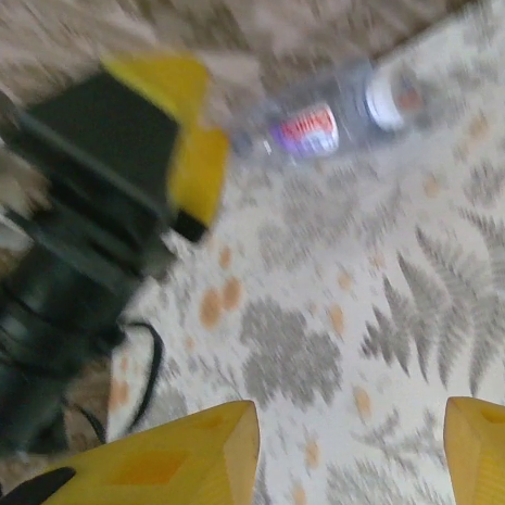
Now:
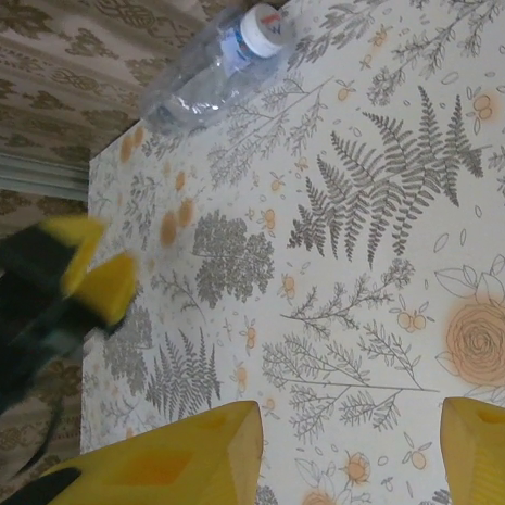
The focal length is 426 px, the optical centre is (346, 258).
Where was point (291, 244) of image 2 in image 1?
[365, 354]
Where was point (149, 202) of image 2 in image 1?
[188, 274]
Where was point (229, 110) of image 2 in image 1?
[285, 185]
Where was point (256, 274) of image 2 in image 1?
[319, 380]
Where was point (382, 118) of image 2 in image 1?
[486, 223]
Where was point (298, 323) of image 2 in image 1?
[374, 449]
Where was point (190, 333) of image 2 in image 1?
hidden
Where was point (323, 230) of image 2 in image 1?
[407, 344]
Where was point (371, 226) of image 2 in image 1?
[475, 351]
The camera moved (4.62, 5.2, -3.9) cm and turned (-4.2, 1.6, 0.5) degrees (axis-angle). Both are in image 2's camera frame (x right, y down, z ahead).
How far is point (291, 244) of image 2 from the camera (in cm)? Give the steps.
Same point in image 1: (365, 354)
Lens distortion: small
With the camera's turn undone = (365, 354) rotated by (4.2, -1.6, -0.5) degrees = (354, 321)
Parallax in y = 321 − 244 = 77 px
Pixels from centre = 321 − 258 = 63 px
Depth = (focal length × move down − pixels from centre × move ahead) ÷ parallax = (426 × 5.2 − 63 × (-3.9)) ÷ 77 = (2215.2 − (-245.7)) ÷ 77 = 2460.9 ÷ 77 = 32.0 cm
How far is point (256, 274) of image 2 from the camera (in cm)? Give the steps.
Same point in image 1: (319, 380)
Lens distortion: small
With the camera's turn undone = (319, 380) rotated by (4.2, -1.6, -0.5) degrees = (309, 347)
Parallax in y = 347 − 274 = 73 px
Pixels from centre = 347 − 258 = 89 px
Depth = (focal length × move down − pixels from centre × move ahead) ÷ parallax = (426 × 5.2 − 89 × (-3.9)) ÷ 73 = (2215.2 − (-347.1)) ÷ 73 = 2562.3 ÷ 73 = 35.1 cm
